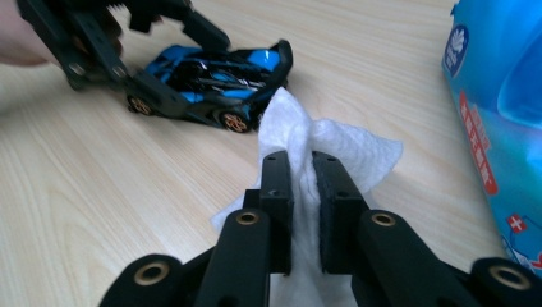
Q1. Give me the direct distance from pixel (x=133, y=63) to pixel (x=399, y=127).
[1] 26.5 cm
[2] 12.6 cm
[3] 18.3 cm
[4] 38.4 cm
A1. 1

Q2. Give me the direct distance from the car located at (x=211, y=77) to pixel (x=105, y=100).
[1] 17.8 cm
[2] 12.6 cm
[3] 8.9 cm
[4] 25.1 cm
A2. 2

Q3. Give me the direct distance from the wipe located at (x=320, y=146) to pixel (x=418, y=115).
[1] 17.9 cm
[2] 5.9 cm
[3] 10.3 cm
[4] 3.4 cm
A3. 3

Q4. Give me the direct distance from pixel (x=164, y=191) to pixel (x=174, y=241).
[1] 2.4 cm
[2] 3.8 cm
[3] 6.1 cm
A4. 2

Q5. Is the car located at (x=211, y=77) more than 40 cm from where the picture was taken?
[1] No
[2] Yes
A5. 1

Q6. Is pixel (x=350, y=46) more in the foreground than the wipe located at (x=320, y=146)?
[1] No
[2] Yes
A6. 1

